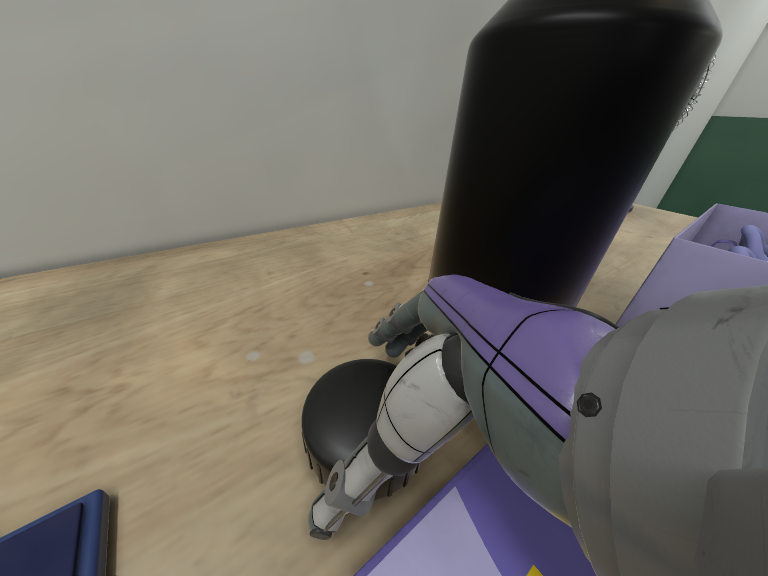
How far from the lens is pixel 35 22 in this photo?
259 millimetres

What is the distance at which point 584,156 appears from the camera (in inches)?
6.55

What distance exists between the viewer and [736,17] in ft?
4.745

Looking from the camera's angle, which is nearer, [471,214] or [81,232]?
[471,214]

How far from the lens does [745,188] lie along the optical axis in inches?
84.23

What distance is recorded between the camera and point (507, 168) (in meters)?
0.186

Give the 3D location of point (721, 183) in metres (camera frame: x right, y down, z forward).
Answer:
(2.751, -0.852, 2.225)

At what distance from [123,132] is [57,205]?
0.115 metres

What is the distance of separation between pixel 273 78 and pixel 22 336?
0.405m

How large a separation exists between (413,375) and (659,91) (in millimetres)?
205

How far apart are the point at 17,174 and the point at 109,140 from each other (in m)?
0.092

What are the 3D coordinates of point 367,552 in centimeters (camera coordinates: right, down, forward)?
(-0.8, 13.4, 13.8)

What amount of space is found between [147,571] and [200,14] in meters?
0.502

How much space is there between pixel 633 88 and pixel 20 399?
0.439m

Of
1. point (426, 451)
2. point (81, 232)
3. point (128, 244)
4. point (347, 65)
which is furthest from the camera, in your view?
point (347, 65)

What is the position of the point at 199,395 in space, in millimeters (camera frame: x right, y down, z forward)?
(-139, 81, 206)

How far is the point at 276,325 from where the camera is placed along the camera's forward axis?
0.906 ft

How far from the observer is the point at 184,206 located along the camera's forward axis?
1.293 ft

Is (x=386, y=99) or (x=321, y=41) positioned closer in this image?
(x=321, y=41)

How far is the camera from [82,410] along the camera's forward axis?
191 millimetres

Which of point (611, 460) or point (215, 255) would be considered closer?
point (611, 460)

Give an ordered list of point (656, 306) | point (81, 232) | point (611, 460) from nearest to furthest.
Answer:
point (611, 460)
point (656, 306)
point (81, 232)

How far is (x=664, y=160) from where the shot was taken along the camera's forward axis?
1929mm
